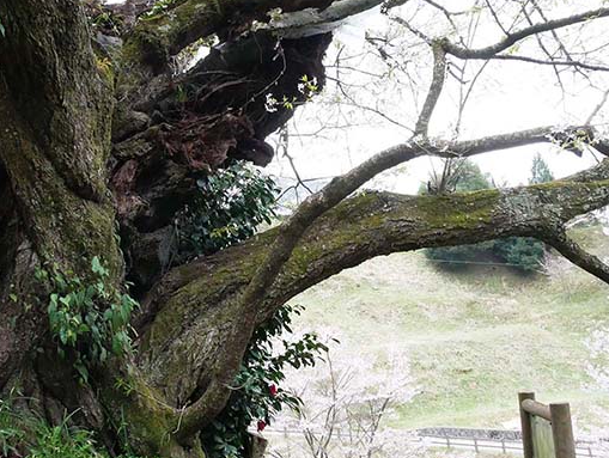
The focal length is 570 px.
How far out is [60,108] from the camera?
2.43m

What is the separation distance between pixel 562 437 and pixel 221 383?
2218 millimetres

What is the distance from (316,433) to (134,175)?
253 inches

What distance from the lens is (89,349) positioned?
2603 millimetres

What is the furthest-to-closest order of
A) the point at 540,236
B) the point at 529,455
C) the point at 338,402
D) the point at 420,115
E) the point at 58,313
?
the point at 338,402, the point at 529,455, the point at 540,236, the point at 420,115, the point at 58,313

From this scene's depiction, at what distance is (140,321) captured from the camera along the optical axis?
3200 mm

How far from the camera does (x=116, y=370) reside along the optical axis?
2625mm

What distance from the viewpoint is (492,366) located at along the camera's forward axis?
1535cm

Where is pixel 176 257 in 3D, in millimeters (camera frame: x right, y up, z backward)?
(-852, -187, -3803)

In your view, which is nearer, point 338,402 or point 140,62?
point 140,62

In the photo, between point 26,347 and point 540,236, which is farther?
point 540,236

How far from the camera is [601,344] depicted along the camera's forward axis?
790 centimetres

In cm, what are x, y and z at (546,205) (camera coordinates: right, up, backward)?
(140, 14, -338)

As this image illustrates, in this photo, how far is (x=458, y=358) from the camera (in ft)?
51.2

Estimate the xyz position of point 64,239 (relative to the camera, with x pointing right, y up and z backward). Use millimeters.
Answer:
(-1075, -46, -2534)

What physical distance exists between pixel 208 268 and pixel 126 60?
139cm

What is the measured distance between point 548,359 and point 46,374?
15282mm

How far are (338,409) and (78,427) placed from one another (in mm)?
6147

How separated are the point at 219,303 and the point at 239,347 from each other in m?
0.69

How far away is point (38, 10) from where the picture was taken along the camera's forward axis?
84.1 inches

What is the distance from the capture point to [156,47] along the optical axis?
3.53 meters

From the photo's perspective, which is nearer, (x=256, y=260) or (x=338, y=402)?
(x=256, y=260)

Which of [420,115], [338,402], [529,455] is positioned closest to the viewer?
[420,115]
